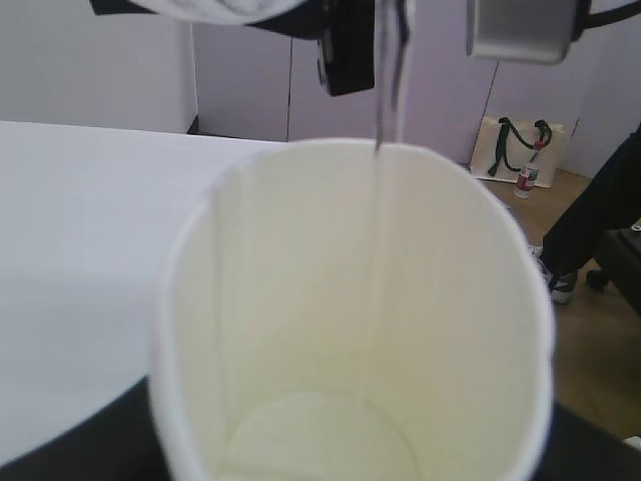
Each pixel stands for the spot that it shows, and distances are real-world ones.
The distance of the point at (438, 19) from the point at (118, 74) is about 4.2 feet.
The point at (9, 128) sits 1.5 feet from the camera.
The estimated depth of the point at (438, 19) from the camera is 6.2 feet.
The point at (607, 88) has a depth from the camera of 6.8 feet.
